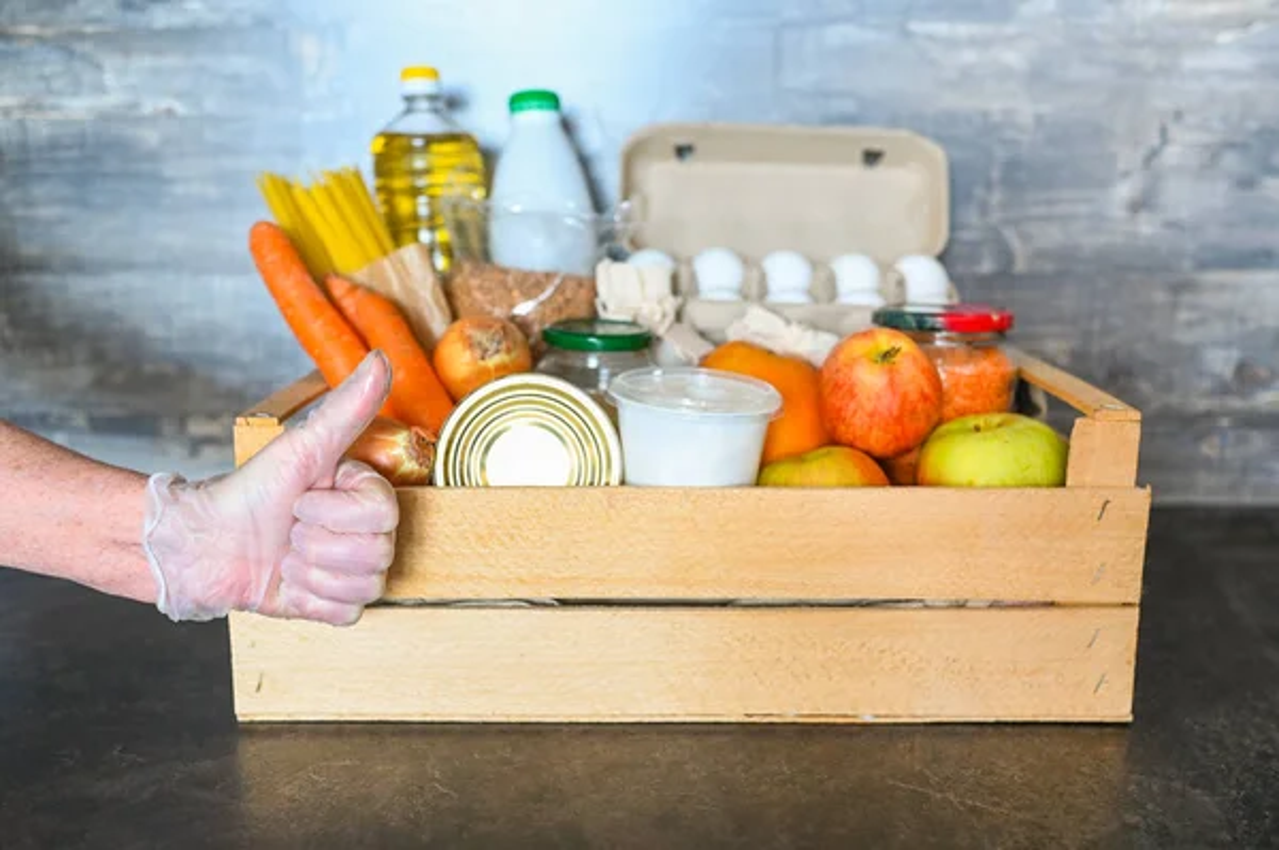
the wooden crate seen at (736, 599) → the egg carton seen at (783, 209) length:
0.47m.
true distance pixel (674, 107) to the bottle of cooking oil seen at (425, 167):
0.20m.
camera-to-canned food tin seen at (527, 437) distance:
1.01m.
